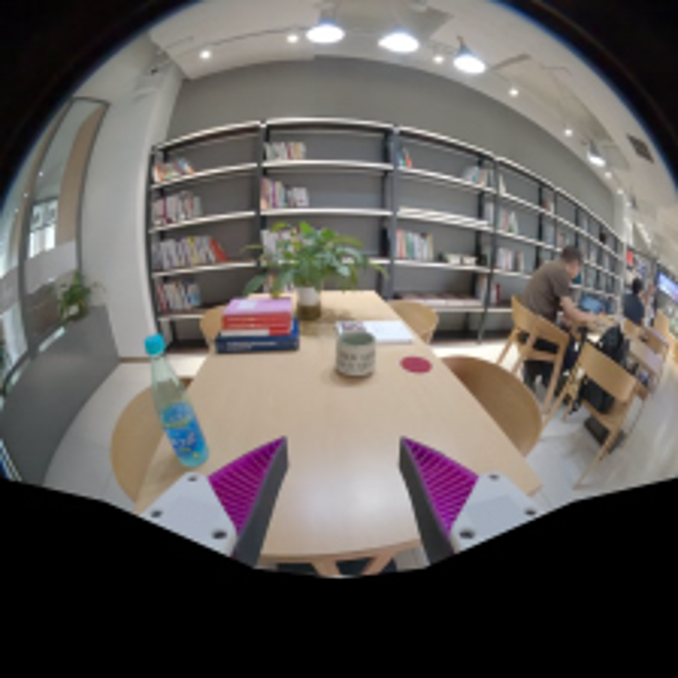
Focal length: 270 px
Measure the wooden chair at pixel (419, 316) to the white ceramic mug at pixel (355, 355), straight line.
The 3D distance between the wooden chair at pixel (419, 316) and the white ceramic mug at pixel (355, 355) comes to 76.4 cm.

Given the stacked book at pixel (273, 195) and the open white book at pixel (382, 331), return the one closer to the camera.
Of the stacked book at pixel (273, 195) and the open white book at pixel (382, 331), the one in front from the camera's view is the open white book.

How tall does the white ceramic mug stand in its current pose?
In this pose, the height of the white ceramic mug is 9.4 cm.

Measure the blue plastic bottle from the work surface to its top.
The blue plastic bottle stands 21.9 cm high.

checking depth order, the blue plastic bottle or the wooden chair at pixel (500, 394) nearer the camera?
Between the blue plastic bottle and the wooden chair at pixel (500, 394), the one more in the foreground is the blue plastic bottle.

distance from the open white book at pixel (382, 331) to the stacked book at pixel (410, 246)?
From the open white book at pixel (382, 331) to the stacked book at pixel (410, 246) it is 159.5 cm.

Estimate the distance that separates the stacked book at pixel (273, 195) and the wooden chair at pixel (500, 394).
The 3D distance between the stacked book at pixel (273, 195) and the wooden chair at pixel (500, 394) comes to 204.9 cm.

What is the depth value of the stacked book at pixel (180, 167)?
The range from the camera to the stacked book at pixel (180, 167) is 160.4 cm.

